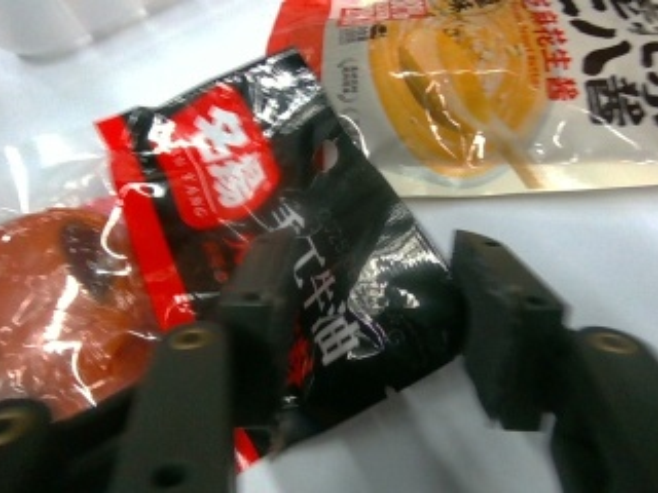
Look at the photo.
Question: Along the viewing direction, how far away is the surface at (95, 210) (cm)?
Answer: 12.1

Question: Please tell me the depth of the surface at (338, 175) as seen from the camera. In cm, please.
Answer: 11.4

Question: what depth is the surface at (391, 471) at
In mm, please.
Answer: 99

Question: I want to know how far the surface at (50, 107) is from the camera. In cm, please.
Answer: 16.9

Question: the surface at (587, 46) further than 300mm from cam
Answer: Nope

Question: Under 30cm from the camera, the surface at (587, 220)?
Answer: Yep

